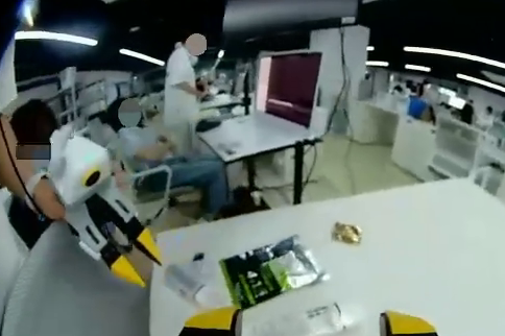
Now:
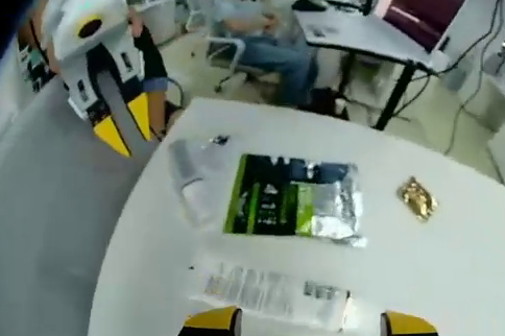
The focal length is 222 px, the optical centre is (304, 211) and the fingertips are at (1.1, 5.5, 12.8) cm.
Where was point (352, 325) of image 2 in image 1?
[348, 321]
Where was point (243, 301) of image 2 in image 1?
out of view
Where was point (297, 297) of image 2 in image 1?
[307, 321]
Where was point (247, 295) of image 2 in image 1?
out of view
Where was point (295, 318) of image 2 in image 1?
[314, 333]
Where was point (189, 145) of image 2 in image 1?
[180, 266]
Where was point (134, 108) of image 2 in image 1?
[144, 240]
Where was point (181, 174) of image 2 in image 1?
[187, 288]
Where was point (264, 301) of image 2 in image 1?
[289, 334]
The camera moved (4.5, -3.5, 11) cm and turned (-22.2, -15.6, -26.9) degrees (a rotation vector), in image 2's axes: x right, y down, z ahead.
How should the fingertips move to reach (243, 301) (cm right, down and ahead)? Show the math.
Same point in image 1: out of view, so can't triangulate
Depth ≈ 18.5 cm
Right of the camera ≈ -5.6 cm
Down from the camera ≈ 8.2 cm
Offset = (right, down, depth) − fingertips = (-5.6, 8.2, 18.5) − (1.1, 5.5, 12.8) = (-6.7, 2.7, 5.7) cm
Between the fingers? no
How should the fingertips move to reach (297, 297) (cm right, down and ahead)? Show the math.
Same point in image 1: (307, 321)
Lens distortion: too large to triangulate
Depth ≈ 18.2 cm
Right of the camera ≈ -0.7 cm
Down from the camera ≈ 7.4 cm
Offset = (right, down, depth) − fingertips = (-0.7, 7.4, 18.2) − (1.1, 5.5, 12.8) = (-1.8, 1.9, 5.4) cm
Between the fingers? no
